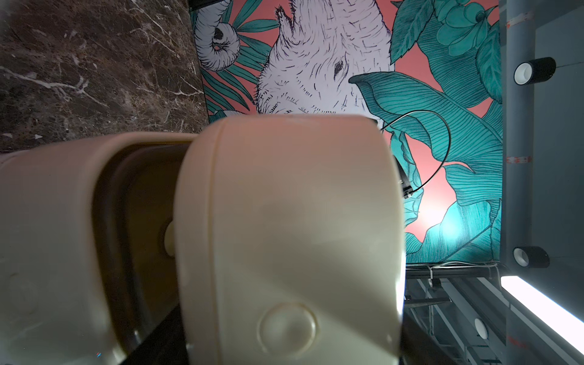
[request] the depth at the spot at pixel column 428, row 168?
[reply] 687 millimetres
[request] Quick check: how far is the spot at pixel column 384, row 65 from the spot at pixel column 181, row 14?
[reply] 671 millimetres
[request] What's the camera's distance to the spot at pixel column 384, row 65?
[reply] 667 millimetres
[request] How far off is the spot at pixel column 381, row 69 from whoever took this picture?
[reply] 670 millimetres
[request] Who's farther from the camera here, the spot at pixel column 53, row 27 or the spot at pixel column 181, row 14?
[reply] The spot at pixel column 181, row 14
